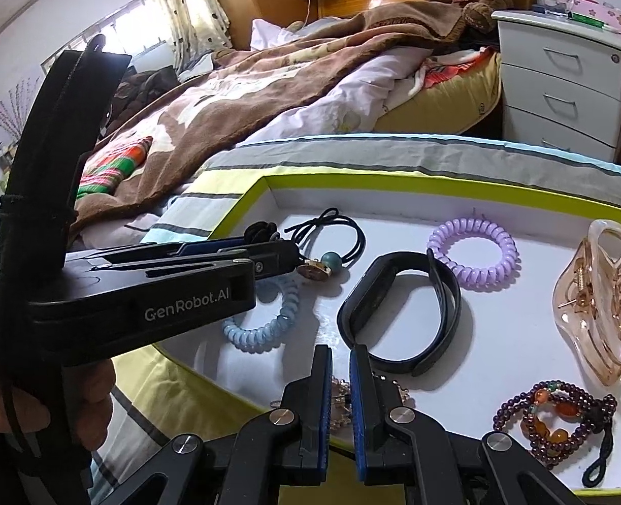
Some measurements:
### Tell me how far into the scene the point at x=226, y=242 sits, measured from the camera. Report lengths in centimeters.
18.2

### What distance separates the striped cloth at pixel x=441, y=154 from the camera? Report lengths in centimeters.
24.4

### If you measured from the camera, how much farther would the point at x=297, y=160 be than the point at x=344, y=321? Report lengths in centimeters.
16.3

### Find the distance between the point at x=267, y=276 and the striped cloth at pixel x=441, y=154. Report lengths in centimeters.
18.5

